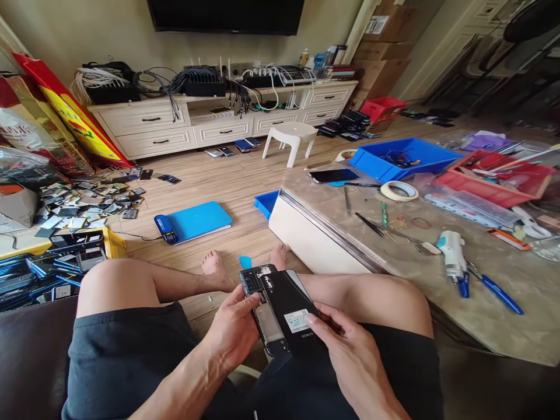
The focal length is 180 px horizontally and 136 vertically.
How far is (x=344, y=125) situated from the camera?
6.366ft

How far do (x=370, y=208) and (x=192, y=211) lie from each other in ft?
2.561

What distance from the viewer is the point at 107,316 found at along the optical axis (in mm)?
240

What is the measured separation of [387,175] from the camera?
705mm

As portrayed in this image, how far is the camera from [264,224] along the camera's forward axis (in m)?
0.984

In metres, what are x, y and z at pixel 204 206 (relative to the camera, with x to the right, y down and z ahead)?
(-0.418, -0.027, 0.937)

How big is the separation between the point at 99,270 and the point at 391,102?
2.868 metres

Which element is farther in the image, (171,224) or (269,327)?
(171,224)

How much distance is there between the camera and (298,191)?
0.623 meters

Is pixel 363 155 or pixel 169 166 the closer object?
pixel 363 155

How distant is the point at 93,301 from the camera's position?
249 mm

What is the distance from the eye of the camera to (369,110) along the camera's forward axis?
189.6cm

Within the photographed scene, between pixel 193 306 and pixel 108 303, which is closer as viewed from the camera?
pixel 108 303

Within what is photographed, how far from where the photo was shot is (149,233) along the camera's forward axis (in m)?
0.796

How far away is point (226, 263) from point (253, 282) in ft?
1.631

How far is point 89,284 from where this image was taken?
266mm

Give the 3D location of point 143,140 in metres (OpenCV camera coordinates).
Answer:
(-0.905, -0.620, 1.038)

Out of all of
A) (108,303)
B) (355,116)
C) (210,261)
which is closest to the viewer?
(108,303)

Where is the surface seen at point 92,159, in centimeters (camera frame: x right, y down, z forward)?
(-146.2, -53.1, 113.4)

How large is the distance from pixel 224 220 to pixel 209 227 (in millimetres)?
86

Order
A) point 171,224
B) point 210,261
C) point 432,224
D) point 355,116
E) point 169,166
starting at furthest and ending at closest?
point 355,116 → point 169,166 → point 171,224 → point 210,261 → point 432,224

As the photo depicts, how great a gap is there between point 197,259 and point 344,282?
1.918 ft

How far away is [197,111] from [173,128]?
28.9 cm
